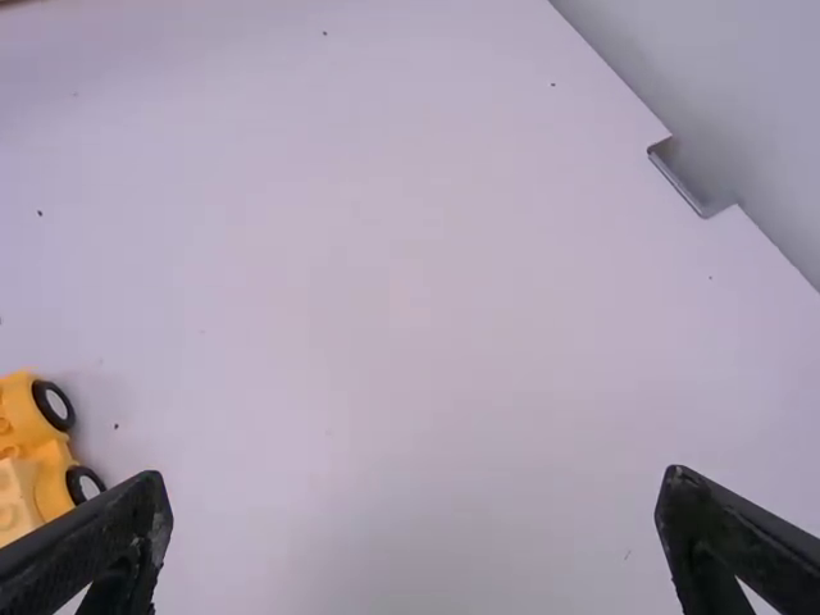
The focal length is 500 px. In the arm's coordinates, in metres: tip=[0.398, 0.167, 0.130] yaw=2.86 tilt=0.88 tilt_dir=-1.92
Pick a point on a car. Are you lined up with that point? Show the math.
Car: pixel (39, 449)
Going straight down, the gripper lands at: (389, 524)
Error right in the picture ~ -0.162 m
Error up in the picture ~ 0.032 m
Picture right, in the arm's axes = (cos(yaw), sin(yaw)) = (cos(2.86), sin(2.86)) = (-0.961, 0.278)
Picture up, in the arm's axes = (-sin(yaw), cos(yaw)) = (-0.278, -0.961)
Move = error right * picture right + error up * picture up = -0.162 * (-0.961, 0.278) + 0.032 * (-0.278, -0.961) = (0.147, -0.076) m
Target = tip + move = (0.398, 0.167) + (0.147, -0.076) = (0.545, 0.091) m
Distance to move = sqrt(0.147**2 + (-0.076)**2) = 0.165 m
Lined up (within 0.02 m)? 0.165 >= 0.02, so no
